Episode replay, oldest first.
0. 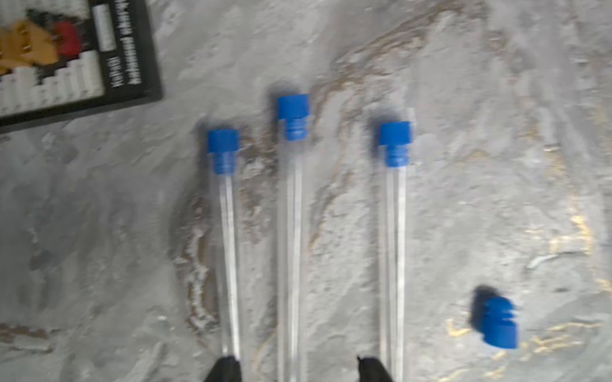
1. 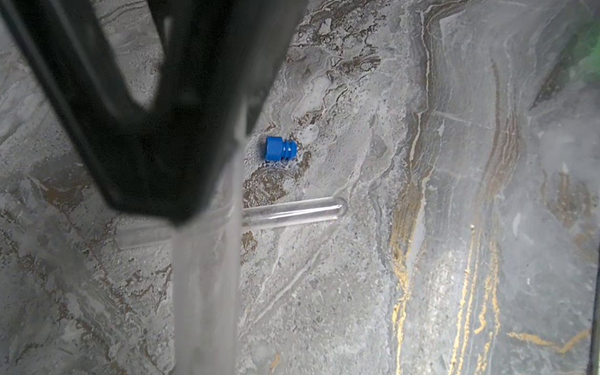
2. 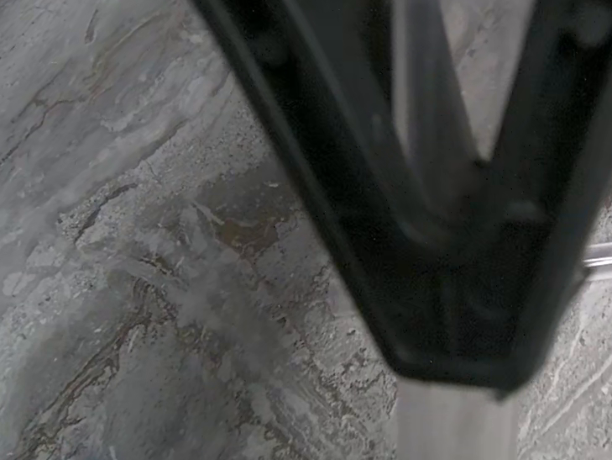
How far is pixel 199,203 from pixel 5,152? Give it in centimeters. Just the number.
12.9
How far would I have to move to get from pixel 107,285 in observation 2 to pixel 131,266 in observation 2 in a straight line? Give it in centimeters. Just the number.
1.3
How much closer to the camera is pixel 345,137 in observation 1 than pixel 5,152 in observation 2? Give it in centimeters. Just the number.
10.6
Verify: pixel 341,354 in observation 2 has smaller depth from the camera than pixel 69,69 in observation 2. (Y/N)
Y
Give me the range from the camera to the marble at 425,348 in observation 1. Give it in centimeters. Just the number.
21.9
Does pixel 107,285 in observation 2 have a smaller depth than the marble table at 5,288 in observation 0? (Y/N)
N
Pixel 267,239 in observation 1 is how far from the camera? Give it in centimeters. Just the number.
23.2
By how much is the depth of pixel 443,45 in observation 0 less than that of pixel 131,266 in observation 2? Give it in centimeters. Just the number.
11.9
